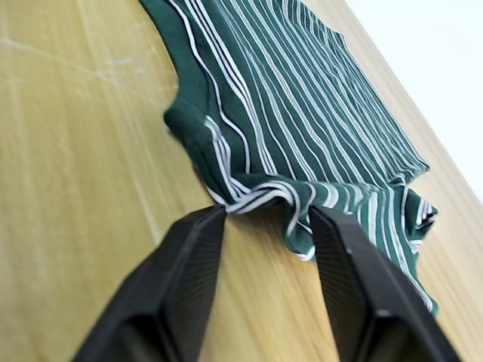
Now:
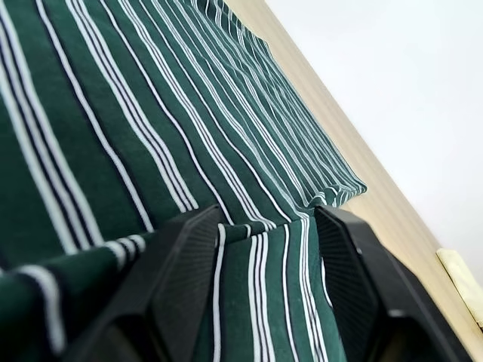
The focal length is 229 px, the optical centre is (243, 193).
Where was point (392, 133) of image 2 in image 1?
[473, 119]
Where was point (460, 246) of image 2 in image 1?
out of view
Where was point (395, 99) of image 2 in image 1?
[480, 83]
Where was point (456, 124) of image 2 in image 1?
out of view
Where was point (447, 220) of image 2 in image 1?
out of view
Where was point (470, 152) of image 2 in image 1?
out of view
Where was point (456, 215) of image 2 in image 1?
out of view
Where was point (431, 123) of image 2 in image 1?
out of view
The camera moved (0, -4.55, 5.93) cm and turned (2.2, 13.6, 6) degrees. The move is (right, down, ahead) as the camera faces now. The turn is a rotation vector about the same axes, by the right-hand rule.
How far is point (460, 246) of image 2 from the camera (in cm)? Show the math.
Same point in image 1: out of view, so can't triangulate
Estimated depth ≈ 56.6 cm
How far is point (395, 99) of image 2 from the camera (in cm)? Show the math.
Same point in image 1: (480, 83)
Lens distortion: too large to triangulate
Estimated depth ≈ 56.9 cm
